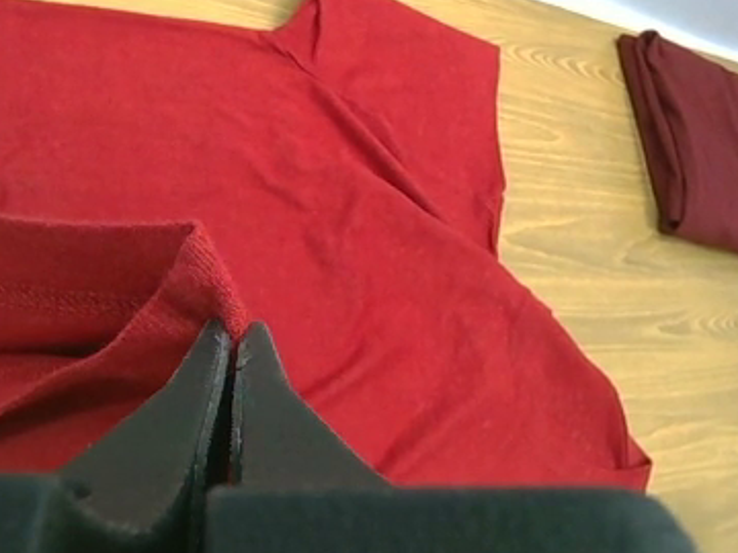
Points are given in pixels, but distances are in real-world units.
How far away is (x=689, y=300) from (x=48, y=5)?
22.74 inches

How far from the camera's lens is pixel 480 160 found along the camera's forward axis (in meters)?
0.63

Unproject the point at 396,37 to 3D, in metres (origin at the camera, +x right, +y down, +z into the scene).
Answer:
(0.020, -0.182, 0.610)

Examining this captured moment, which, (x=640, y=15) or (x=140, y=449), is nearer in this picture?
(x=140, y=449)

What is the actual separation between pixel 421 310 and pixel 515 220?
5.16 inches

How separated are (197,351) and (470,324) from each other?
46.2 centimetres

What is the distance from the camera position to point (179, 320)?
0.16 meters

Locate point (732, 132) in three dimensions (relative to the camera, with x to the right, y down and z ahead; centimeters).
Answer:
(34.4, -13.9, 80.2)

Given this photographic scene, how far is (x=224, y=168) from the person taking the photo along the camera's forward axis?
0.49 m

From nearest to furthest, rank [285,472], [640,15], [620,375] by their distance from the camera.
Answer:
[285,472] → [620,375] → [640,15]

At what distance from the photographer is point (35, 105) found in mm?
428

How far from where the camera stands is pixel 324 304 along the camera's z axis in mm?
508

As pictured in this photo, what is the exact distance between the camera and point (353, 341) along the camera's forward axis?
0.51m

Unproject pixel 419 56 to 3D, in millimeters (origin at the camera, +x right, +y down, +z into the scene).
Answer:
(37, -169, 616)

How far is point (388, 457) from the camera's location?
504mm

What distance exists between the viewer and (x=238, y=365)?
11.8 centimetres

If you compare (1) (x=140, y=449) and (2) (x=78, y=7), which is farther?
(2) (x=78, y=7)

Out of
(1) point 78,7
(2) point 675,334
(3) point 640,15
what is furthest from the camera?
(3) point 640,15

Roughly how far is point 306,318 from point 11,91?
21.8cm

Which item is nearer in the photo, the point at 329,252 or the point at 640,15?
the point at 329,252

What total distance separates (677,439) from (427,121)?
323mm

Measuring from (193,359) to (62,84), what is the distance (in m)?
0.38

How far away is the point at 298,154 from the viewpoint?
527 millimetres
